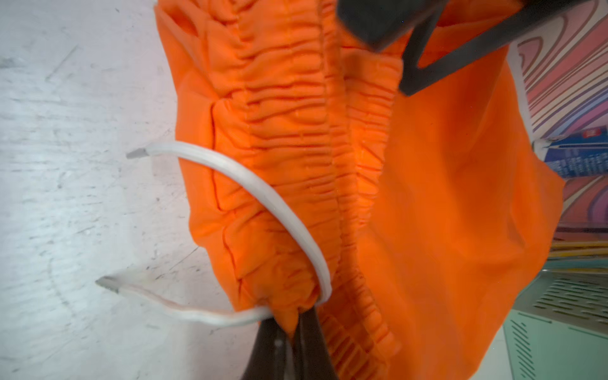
[request] What distance is point (91, 365) from the camera at, in cm?
[reply] 9.3 cm
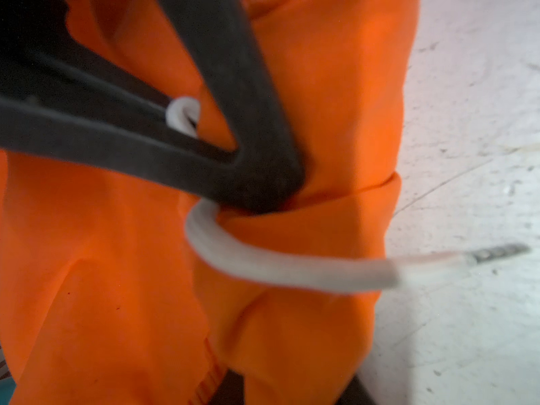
[request] What distance is point (446, 282) from the camera at, in cm?
[reply] 7.5 cm
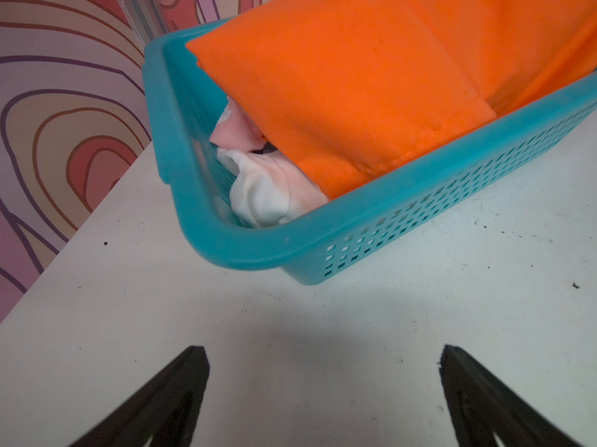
[request] What distance is the white cloth @ (269, 194) from the camera at, in cm?
[reply] 13.9 cm
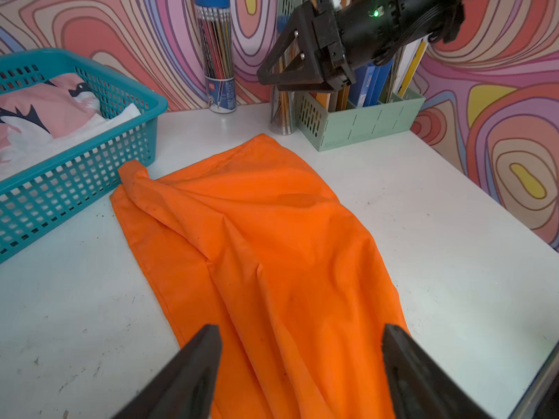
[request] What distance is point (72, 63) from the camera at, in cm?
[reply] 44.6 cm
